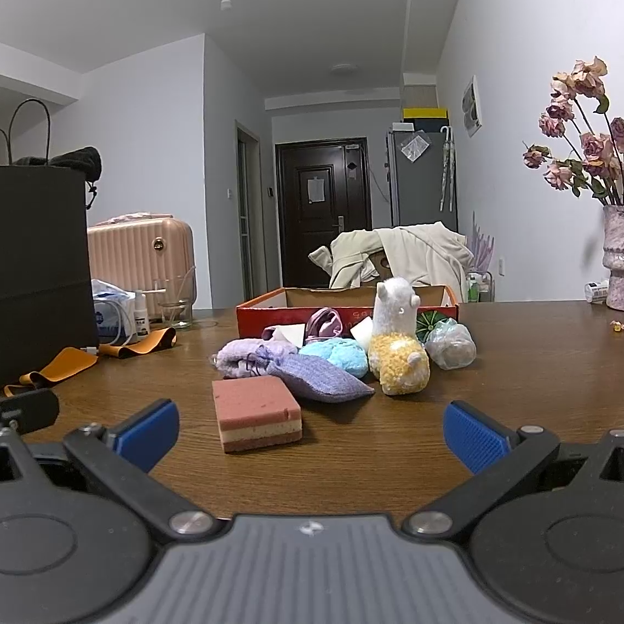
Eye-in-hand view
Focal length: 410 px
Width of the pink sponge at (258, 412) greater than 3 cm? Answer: Yes
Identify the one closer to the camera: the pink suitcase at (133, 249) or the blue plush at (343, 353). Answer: The blue plush, it seems.
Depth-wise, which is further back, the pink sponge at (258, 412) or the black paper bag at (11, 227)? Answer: The black paper bag is deeper.
